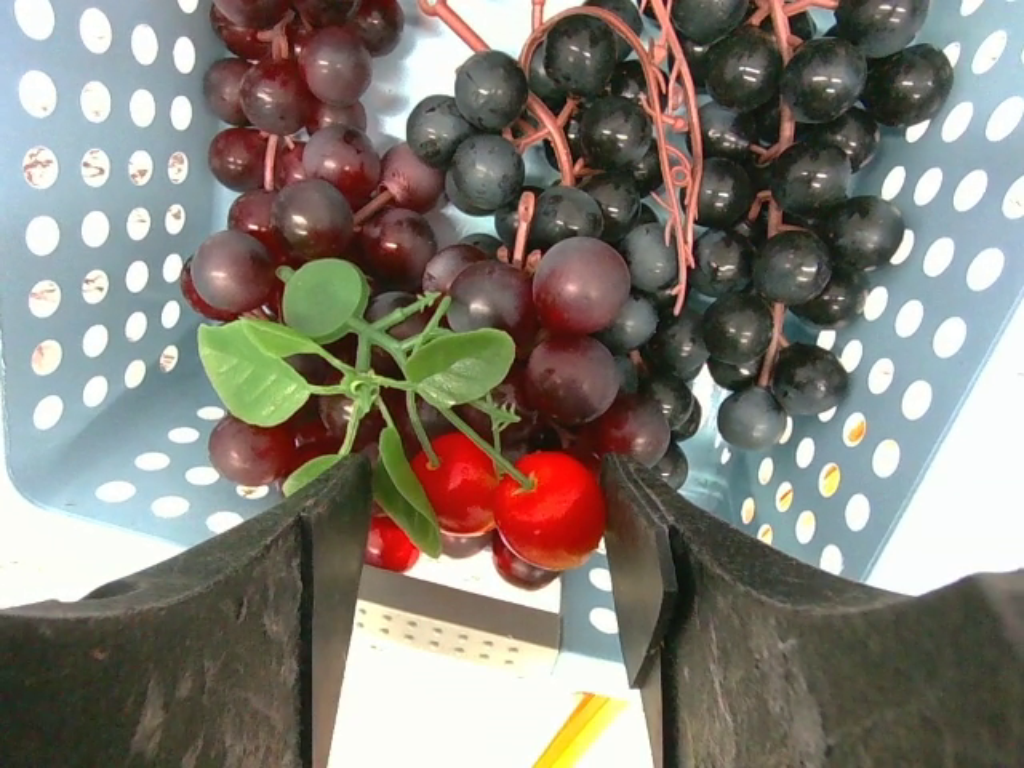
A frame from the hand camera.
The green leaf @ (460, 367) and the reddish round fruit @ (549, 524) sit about 3.7cm from each other.
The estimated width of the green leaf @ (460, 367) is 1.4cm.
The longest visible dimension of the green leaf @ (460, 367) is 2.1cm.
